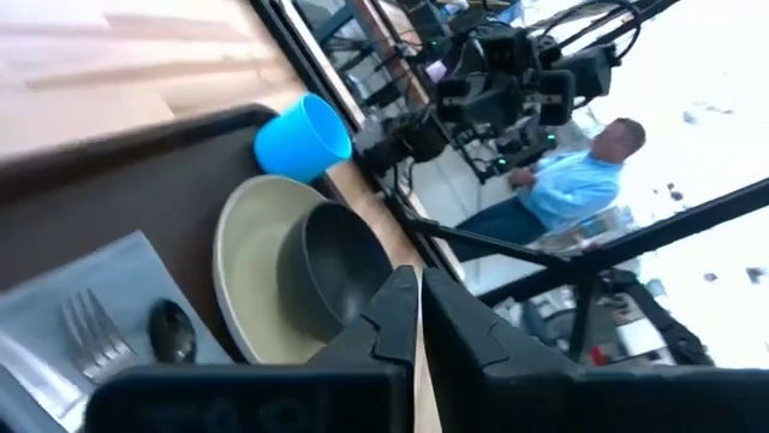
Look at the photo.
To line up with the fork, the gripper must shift left.
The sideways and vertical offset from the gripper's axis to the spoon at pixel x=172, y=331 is 16.3 centimetres left and 11.3 centimetres down.
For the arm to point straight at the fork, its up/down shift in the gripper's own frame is 11.0 centimetres down.
